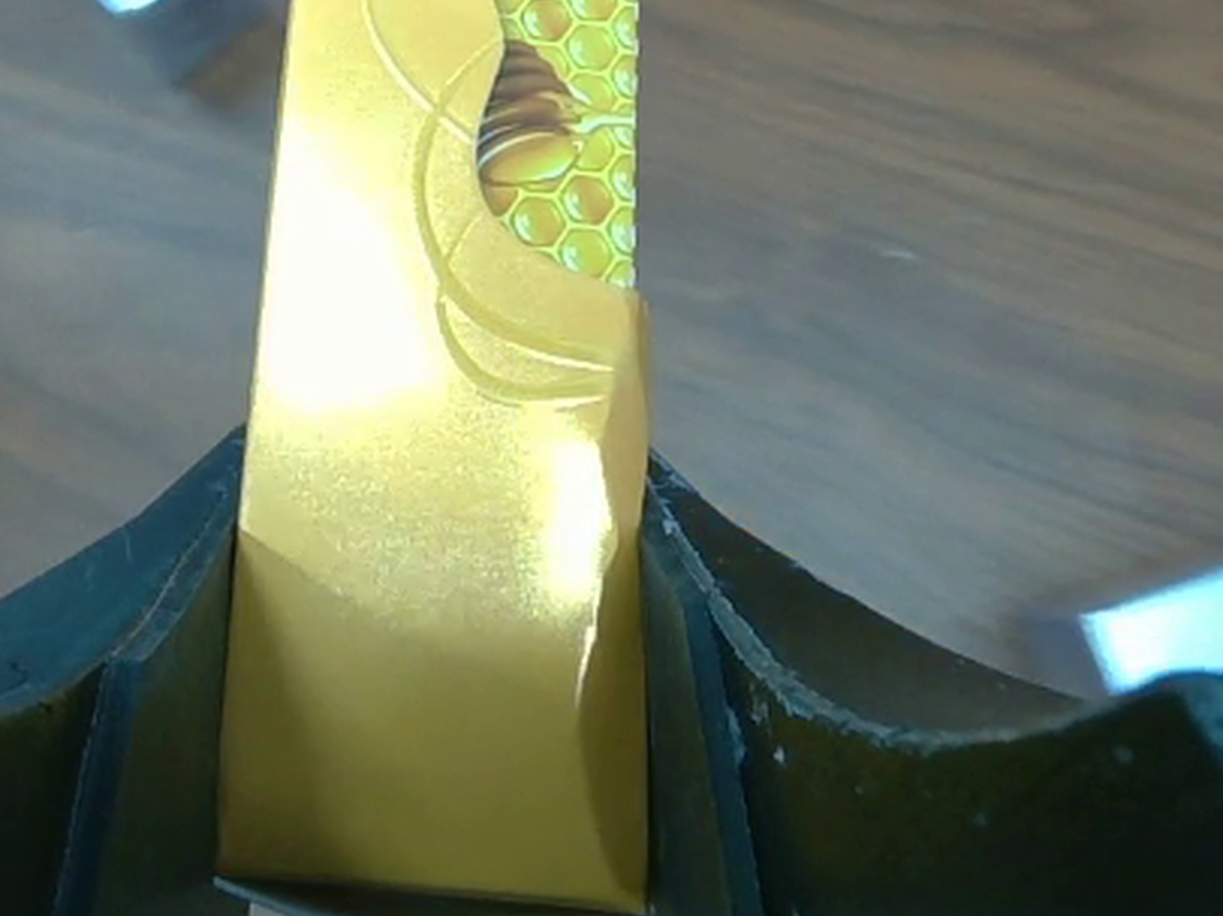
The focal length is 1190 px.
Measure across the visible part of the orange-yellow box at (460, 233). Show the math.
Physical size ~ 3.6 cm
Edge pixels: (268, 230), (629, 237)
Size in the image = sqrt((629 - 268)**2 + (237 - 230)**2) = 361 px
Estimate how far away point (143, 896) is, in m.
0.077
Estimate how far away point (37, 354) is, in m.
0.329
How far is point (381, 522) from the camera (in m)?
0.109
